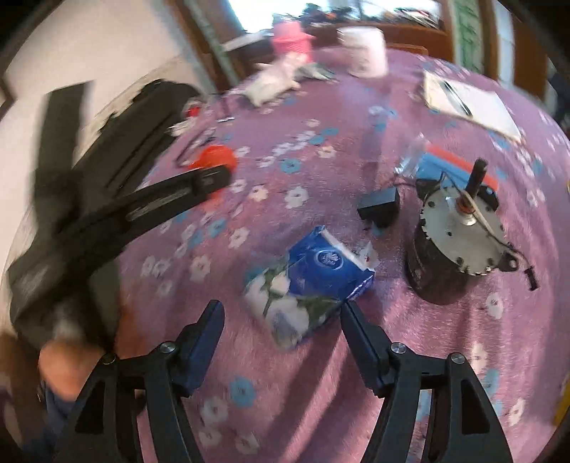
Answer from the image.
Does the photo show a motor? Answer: yes
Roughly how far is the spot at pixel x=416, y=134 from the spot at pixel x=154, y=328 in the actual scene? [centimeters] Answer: About 34.9 centimetres, straight-line.
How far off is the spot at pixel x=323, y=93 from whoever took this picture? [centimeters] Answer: It's 30.4 centimetres away.
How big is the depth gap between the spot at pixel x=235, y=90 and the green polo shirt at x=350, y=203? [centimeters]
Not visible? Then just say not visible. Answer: not visible
